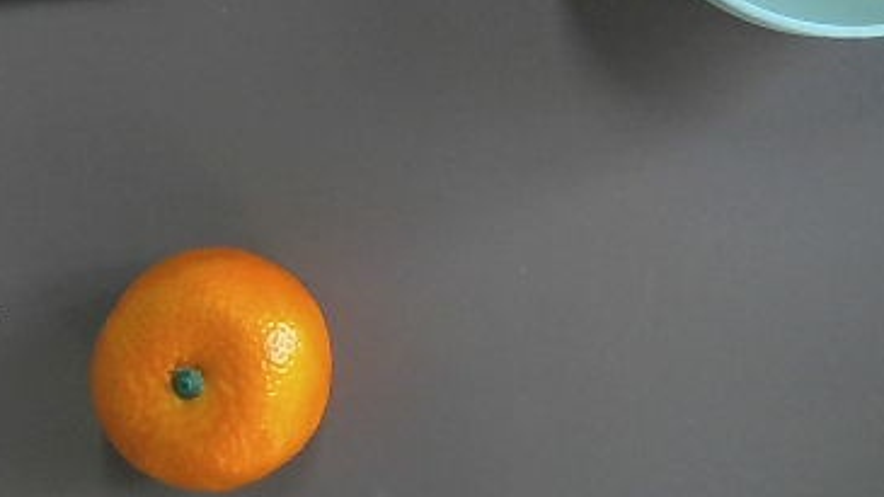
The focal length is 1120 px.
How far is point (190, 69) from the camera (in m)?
0.38
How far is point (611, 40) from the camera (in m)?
0.37
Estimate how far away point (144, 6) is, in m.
0.38
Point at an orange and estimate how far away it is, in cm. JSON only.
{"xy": [211, 367], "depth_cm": 31.7}
